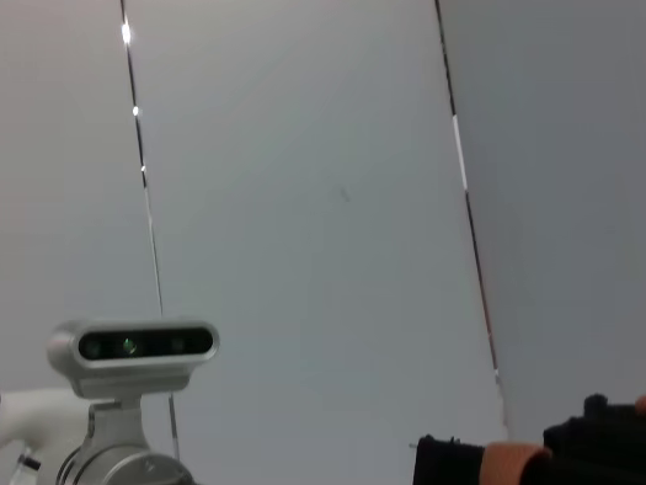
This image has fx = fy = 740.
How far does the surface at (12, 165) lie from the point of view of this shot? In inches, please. 32
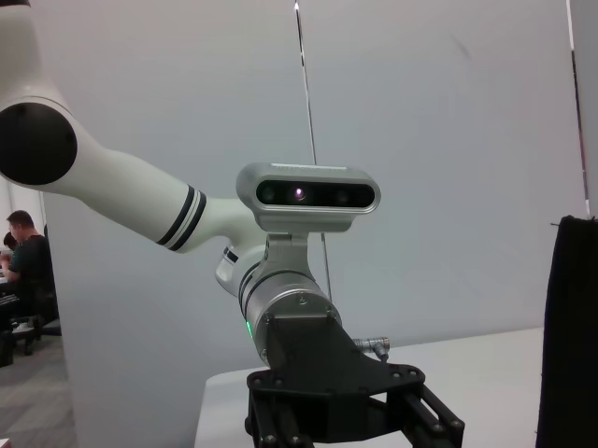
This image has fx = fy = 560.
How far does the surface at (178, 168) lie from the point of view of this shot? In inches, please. 32
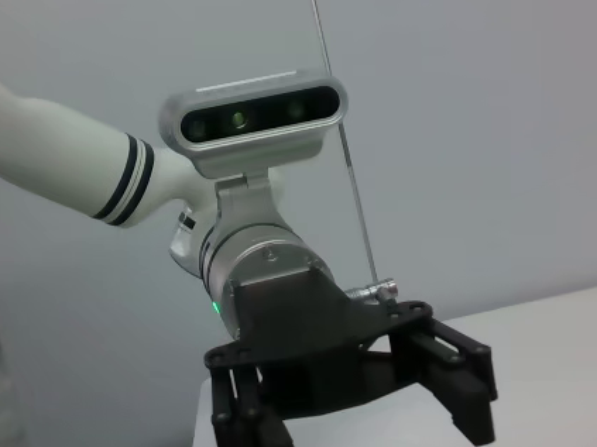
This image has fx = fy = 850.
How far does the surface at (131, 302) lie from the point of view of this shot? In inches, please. 35
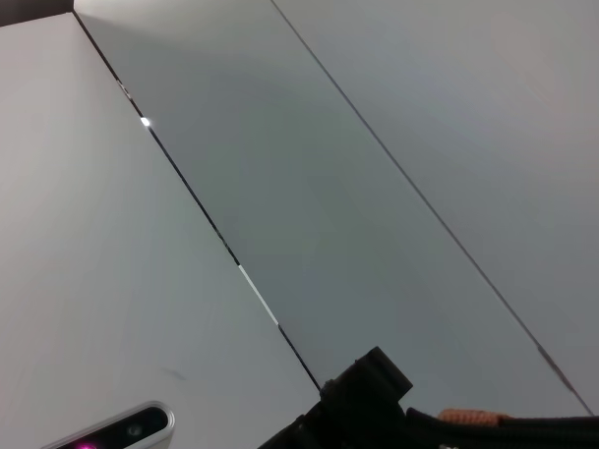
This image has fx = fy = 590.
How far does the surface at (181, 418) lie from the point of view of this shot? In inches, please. 32
